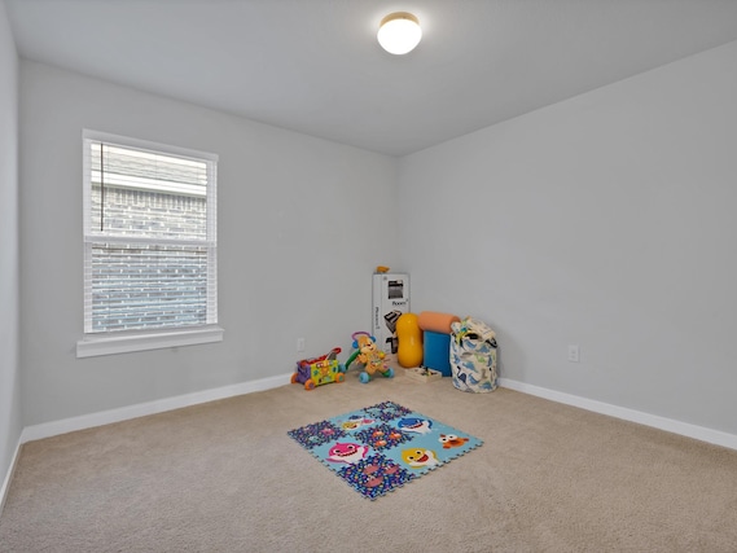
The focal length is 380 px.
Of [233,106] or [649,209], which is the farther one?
[233,106]

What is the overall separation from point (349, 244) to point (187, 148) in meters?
1.82

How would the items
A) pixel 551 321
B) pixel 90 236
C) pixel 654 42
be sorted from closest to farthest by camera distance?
pixel 654 42 → pixel 90 236 → pixel 551 321

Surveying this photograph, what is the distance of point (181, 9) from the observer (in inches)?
79.3

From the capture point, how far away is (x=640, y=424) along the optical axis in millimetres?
2707

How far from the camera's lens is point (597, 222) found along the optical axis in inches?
116

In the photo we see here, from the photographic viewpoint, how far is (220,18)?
6.85 feet

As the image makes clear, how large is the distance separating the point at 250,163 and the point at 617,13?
2.86m

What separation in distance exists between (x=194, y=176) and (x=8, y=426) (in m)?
2.09

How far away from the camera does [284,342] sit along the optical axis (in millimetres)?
3715

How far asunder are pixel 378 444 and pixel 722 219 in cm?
261

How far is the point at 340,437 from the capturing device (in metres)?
2.55

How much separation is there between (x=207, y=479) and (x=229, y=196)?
227 cm

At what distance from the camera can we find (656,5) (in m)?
1.99

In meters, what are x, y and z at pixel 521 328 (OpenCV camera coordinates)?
(1.40, 0.48, 3.47)

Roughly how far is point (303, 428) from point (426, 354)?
5.73 ft

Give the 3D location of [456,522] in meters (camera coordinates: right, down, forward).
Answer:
(0.39, 1.09, 1.68)

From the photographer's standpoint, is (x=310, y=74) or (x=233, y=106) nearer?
(x=310, y=74)

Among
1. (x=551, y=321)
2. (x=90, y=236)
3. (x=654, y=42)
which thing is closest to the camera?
(x=654, y=42)

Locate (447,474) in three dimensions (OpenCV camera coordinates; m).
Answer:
(0.43, 1.09, 2.08)

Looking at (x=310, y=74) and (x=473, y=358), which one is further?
(x=473, y=358)

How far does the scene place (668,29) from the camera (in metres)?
2.18

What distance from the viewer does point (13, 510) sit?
5.79ft
